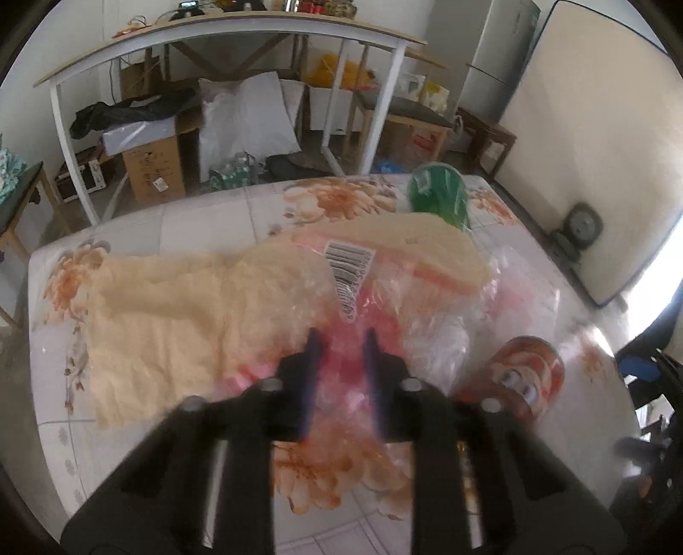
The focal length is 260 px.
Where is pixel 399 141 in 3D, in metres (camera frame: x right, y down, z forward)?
(0.329, -0.766, 1.372)

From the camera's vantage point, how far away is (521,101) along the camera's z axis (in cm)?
124.6

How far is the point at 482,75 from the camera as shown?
4.094 ft

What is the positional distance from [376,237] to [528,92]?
206.0 cm

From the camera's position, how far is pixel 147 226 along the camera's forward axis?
0.666ft

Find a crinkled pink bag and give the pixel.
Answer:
(363, 299)

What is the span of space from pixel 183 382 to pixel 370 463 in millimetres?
118

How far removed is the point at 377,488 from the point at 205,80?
1431 millimetres

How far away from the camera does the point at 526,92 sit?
1.177 m

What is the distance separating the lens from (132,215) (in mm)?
207

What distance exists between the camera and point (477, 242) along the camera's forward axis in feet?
0.938

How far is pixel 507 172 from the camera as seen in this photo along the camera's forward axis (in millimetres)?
1542

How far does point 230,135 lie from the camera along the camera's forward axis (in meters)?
0.962

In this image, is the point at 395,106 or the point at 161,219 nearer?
the point at 161,219

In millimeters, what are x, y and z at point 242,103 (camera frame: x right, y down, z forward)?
(-449, -749, 923)

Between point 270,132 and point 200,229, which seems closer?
point 200,229

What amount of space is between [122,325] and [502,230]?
43.2 centimetres

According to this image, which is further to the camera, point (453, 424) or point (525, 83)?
point (525, 83)
